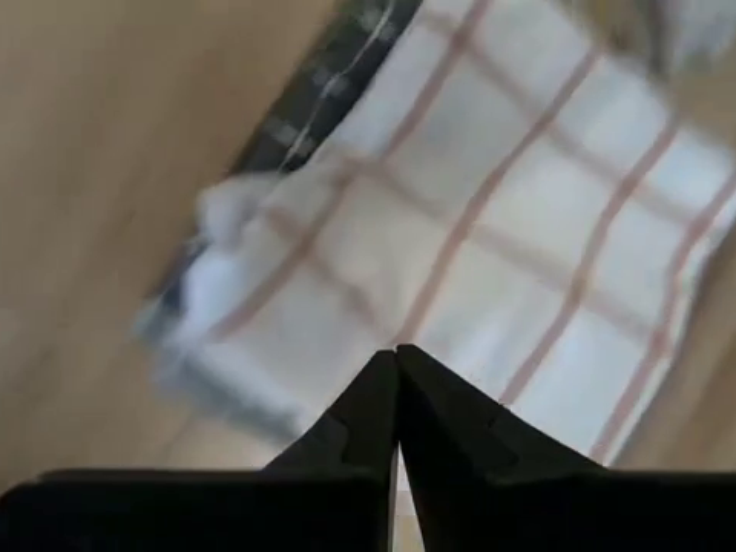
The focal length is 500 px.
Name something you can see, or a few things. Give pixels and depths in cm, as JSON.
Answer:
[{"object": "dark patterned cloth", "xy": [313, 105], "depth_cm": 23.7}]

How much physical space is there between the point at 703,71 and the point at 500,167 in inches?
5.29

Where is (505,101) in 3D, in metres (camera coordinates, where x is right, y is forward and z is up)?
(0.069, 0.254, 0.088)

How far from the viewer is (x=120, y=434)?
22.6 cm

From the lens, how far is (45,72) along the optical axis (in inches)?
8.70

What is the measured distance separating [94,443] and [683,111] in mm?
346

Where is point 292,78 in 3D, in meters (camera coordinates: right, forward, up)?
(-0.037, 0.239, 0.095)

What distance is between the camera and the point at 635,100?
0.269 metres

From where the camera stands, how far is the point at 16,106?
0.219 metres

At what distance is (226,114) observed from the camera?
23.4cm

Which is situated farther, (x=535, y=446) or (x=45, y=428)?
(x=45, y=428)

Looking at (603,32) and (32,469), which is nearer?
(32,469)

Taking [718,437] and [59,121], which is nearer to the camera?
[59,121]

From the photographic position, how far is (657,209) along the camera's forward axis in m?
0.270

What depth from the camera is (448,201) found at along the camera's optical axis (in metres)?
0.240

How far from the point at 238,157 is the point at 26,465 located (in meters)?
0.172

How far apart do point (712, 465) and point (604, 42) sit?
0.785ft

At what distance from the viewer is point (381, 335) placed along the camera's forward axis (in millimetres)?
216
